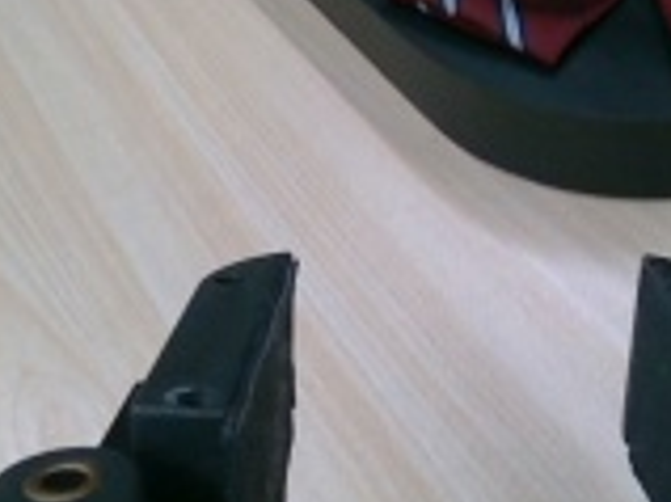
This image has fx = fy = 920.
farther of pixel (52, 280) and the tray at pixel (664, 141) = pixel (52, 280)
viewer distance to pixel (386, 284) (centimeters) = 22.5
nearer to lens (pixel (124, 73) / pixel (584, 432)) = pixel (584, 432)
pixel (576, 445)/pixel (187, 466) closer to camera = pixel (187, 466)
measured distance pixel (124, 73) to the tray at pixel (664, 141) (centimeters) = 16.9
